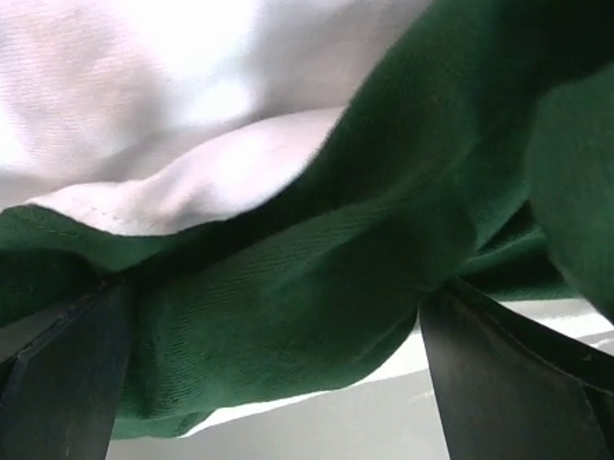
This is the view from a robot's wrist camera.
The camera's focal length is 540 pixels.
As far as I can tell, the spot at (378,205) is 0.112 m from the camera.
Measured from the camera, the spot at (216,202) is 0.109 m away.
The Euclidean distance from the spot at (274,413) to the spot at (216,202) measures 0.117 m.
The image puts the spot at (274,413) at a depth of 0.200 m.
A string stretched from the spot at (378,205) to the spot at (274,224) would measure 0.023 m.
